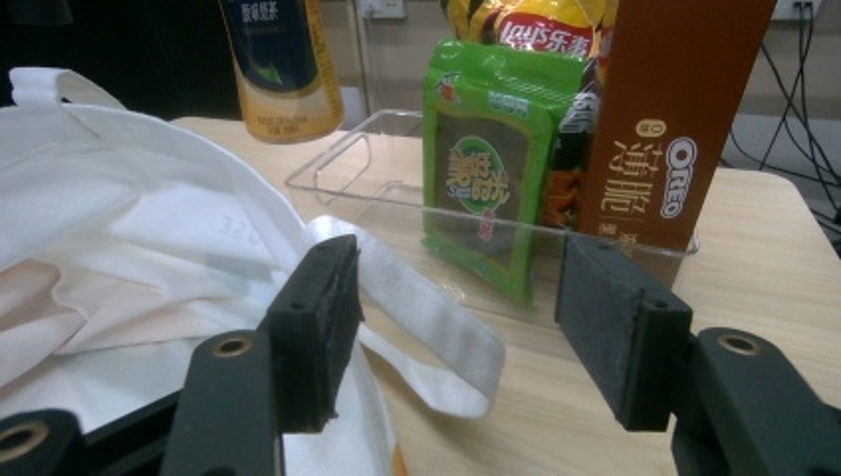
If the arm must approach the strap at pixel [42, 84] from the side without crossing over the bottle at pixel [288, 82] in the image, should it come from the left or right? left
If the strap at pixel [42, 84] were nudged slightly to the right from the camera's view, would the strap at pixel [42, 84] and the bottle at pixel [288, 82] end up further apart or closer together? closer together
